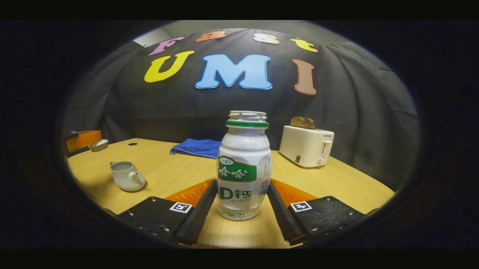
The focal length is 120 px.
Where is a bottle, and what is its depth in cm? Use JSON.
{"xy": [245, 161], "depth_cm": 10.9}
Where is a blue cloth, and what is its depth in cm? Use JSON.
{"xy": [200, 148], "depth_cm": 47.3}
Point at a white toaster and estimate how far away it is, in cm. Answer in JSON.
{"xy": [307, 144], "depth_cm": 34.7}
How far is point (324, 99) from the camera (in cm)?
49.5
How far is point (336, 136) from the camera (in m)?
0.538
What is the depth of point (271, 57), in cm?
45.6
